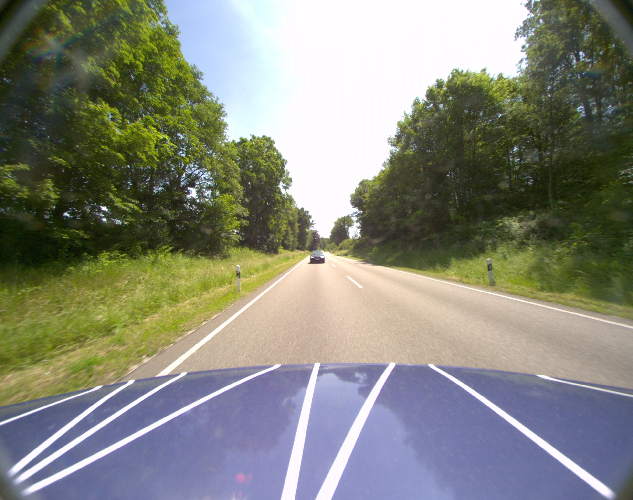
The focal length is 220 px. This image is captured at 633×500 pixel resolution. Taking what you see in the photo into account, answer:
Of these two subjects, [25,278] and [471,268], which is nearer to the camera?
[25,278]

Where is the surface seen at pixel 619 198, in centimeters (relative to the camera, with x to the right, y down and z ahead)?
(1395, -249, 1028)

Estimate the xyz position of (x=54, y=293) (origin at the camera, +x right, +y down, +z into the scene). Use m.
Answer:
(-7.04, 1.10, 5.94)

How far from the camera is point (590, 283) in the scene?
7.80m

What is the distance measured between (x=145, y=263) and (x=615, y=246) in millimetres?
21242

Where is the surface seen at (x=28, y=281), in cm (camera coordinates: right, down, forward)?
(-832, 84, 639)

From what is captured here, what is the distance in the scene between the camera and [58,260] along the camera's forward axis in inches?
362

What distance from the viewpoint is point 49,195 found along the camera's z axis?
620 centimetres

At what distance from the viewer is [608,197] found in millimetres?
10467

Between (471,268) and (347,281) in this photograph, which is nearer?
(347,281)

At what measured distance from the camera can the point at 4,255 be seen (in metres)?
6.65

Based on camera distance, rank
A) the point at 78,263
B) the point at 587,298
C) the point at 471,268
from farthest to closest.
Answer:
1. the point at 471,268
2. the point at 78,263
3. the point at 587,298

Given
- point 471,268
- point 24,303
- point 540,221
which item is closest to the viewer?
point 24,303

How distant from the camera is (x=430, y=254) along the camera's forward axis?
2148 centimetres

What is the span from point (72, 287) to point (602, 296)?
622 inches

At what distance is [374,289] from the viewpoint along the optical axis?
30.0 feet

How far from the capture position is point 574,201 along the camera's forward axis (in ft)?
63.4

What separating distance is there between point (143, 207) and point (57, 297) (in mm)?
11473

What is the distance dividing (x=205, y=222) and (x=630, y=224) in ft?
78.7

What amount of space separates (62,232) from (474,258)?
71.7 feet

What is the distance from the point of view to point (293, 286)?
10.5 metres

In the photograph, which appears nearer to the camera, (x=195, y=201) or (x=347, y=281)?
(x=347, y=281)

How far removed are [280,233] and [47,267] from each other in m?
28.8
